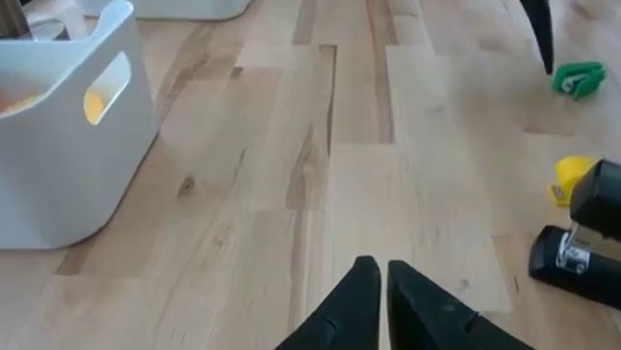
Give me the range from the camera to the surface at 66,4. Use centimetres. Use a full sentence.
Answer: The estimated depth of the surface at 66,4 from the camera is 52.4 cm.
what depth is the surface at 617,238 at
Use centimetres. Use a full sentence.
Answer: The range from the camera to the surface at 617,238 is 17.0 cm.
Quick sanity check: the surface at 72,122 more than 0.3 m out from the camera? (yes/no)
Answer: no
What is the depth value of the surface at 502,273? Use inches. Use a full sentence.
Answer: Looking through the camera, the surface at 502,273 is about 8.0 in away.
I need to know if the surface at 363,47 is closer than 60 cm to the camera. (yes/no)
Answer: yes
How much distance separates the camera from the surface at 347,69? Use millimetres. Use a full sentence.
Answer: The surface at 347,69 is at a depth of 376 mm.
